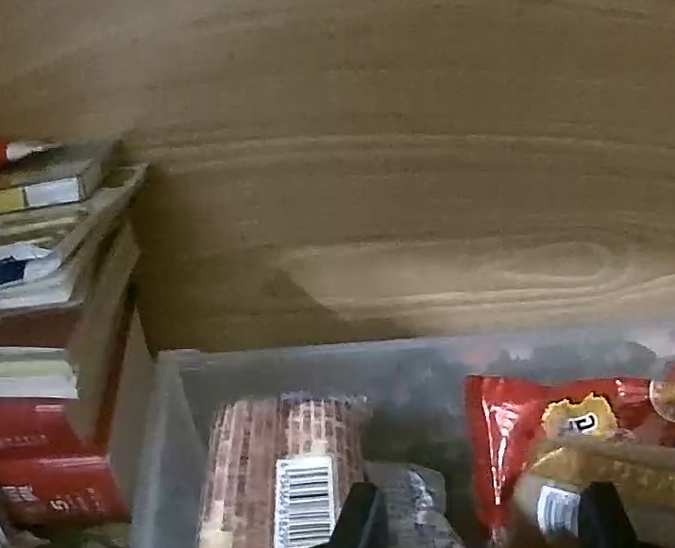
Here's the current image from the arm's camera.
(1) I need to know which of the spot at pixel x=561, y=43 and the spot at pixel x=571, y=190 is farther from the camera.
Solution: The spot at pixel x=571, y=190
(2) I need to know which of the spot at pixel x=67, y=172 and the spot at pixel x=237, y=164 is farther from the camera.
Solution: The spot at pixel x=237, y=164
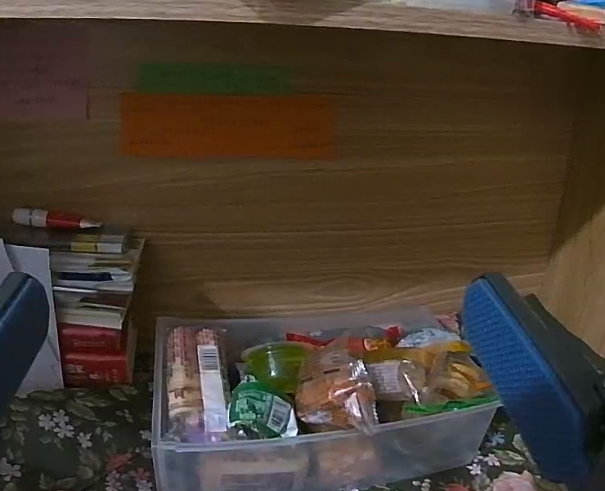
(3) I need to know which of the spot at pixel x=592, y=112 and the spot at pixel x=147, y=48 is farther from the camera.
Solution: The spot at pixel x=592, y=112
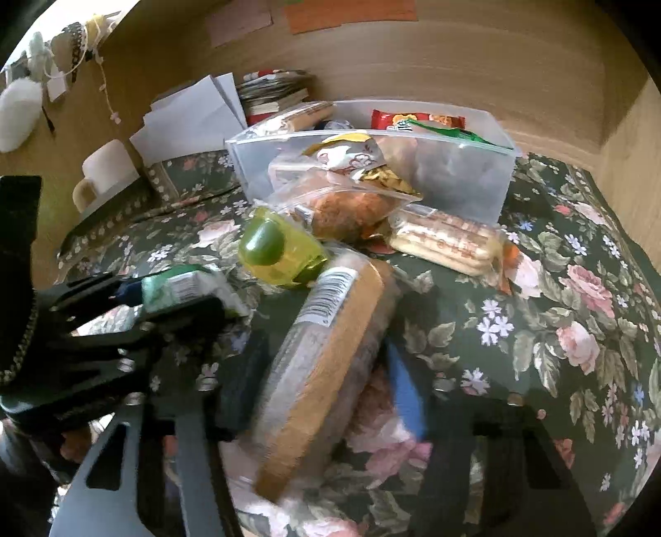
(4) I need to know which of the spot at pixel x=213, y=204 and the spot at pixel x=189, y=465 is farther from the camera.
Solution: The spot at pixel x=213, y=204
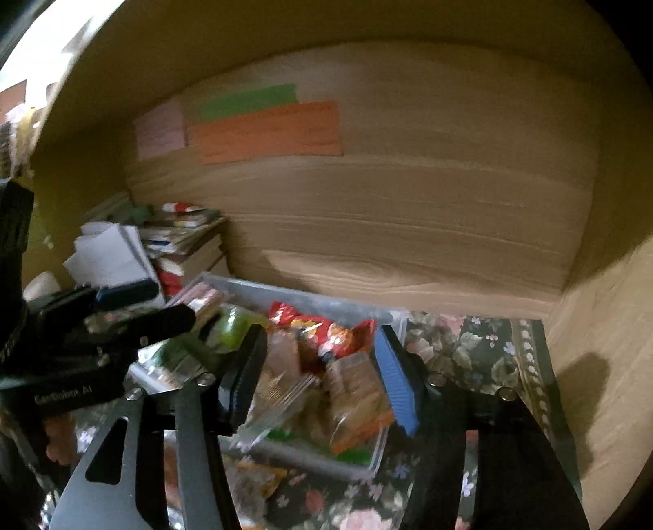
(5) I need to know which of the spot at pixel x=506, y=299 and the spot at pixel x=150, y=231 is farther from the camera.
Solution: The spot at pixel x=150, y=231
